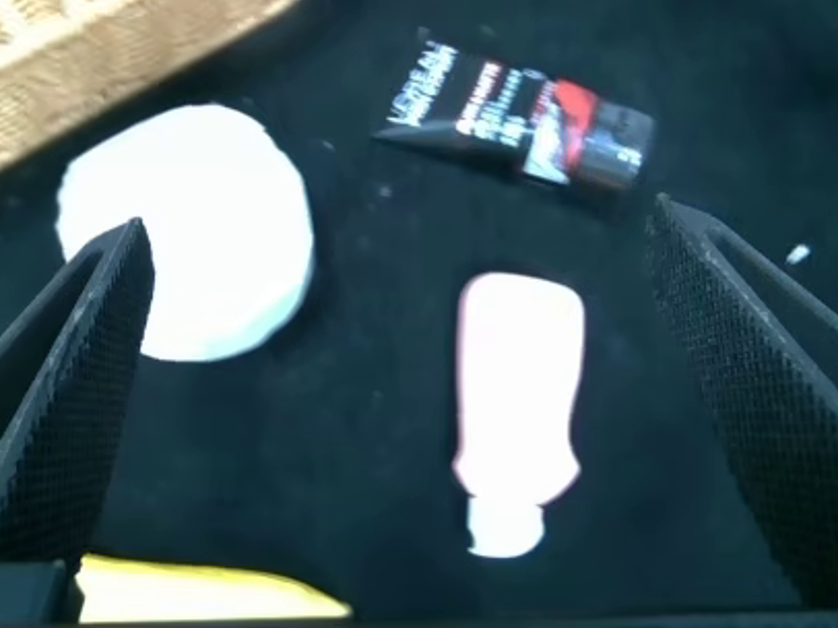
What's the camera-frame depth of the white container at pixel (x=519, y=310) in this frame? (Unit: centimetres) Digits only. 28.7
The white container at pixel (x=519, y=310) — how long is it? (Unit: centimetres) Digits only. 11.4
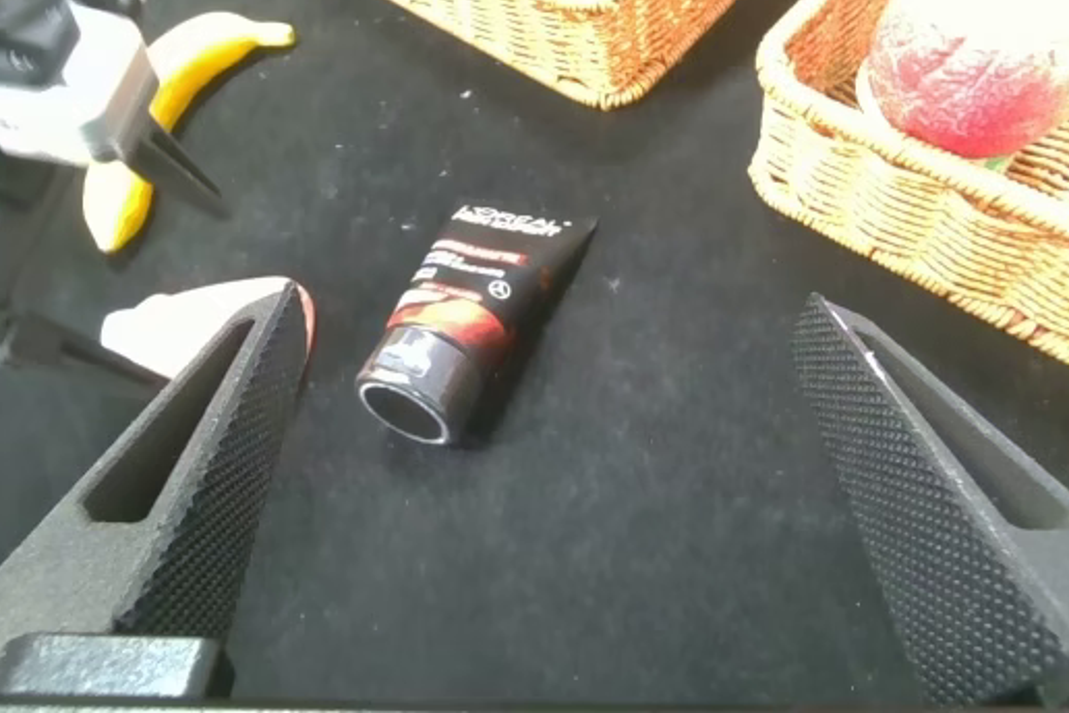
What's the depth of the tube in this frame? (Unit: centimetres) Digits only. 30.1
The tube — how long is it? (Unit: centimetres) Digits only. 12.0
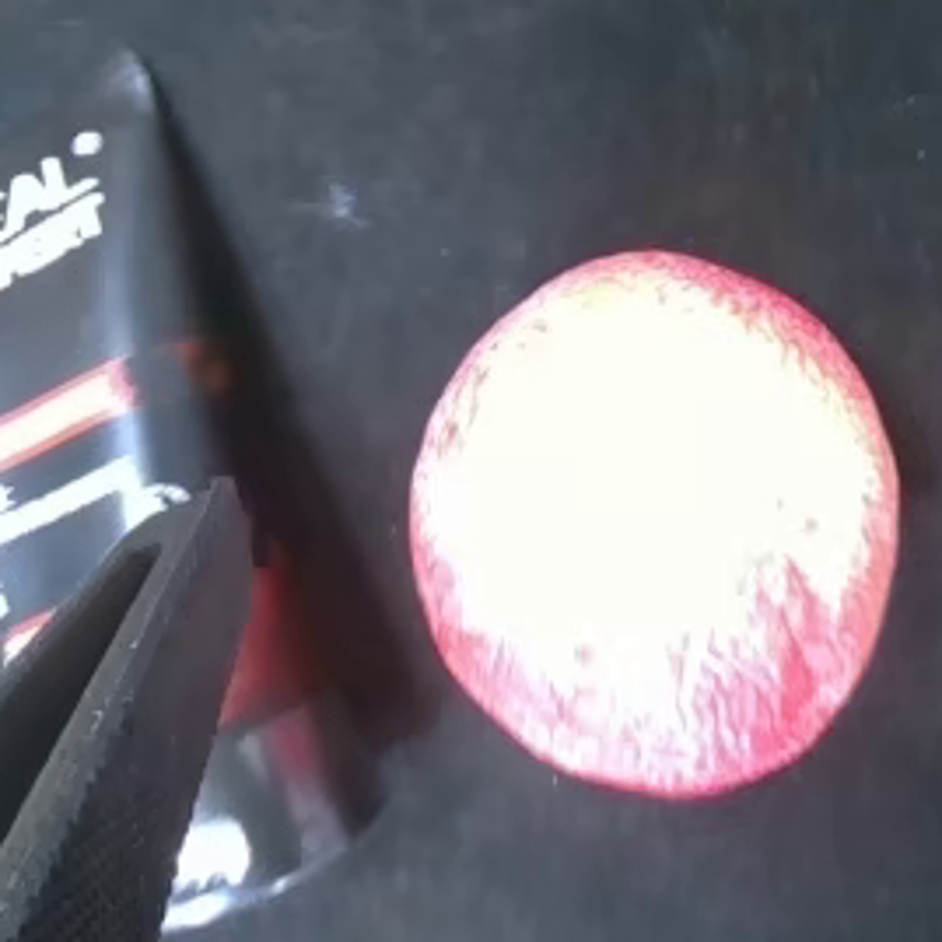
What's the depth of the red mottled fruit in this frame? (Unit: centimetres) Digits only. 12.9
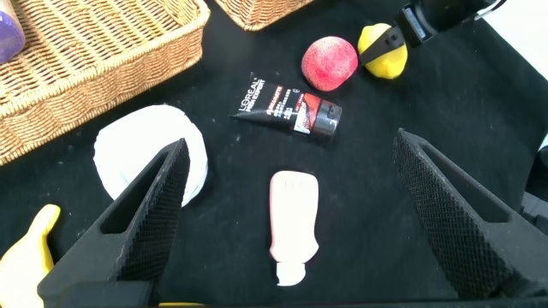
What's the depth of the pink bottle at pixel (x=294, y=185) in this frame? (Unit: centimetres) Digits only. 29.8
